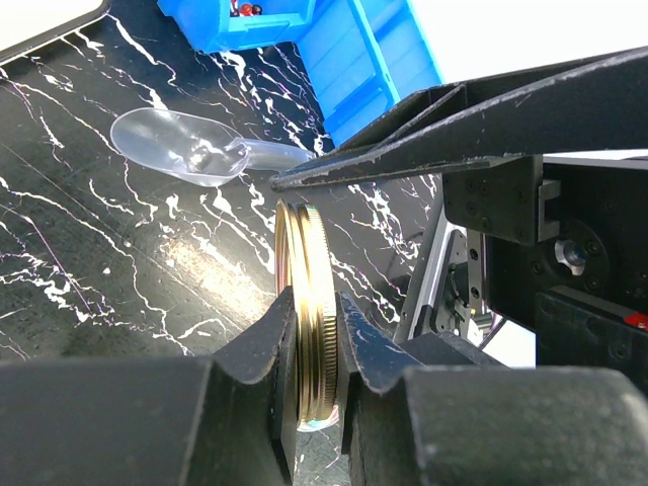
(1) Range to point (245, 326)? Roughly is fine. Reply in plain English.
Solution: The camera is separated from point (245, 326) by 35 cm.
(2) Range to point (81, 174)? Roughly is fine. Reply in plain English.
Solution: The camera is separated from point (81, 174) by 30 cm.
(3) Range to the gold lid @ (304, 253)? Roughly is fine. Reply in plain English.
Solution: The camera is separated from the gold lid @ (304, 253) by 13 cm.
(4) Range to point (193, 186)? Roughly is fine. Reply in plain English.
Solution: The camera is separated from point (193, 186) by 36 cm.
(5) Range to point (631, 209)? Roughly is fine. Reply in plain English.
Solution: The camera is separated from point (631, 209) by 13 cm.
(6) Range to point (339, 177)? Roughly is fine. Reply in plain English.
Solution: The camera is separated from point (339, 177) by 13 cm.
